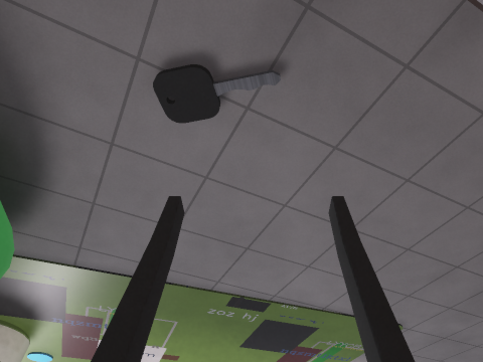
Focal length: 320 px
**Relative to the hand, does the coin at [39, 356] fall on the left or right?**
Left.

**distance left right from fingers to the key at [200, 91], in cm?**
Left: 2.5 cm.

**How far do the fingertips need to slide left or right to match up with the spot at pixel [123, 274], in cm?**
Left: 10.8 cm.

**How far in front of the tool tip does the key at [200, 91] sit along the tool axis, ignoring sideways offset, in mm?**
Around 34 mm.

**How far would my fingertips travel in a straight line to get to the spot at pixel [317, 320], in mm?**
Around 222 mm.

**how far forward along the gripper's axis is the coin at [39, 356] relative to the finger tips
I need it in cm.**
Around 3.6 cm.

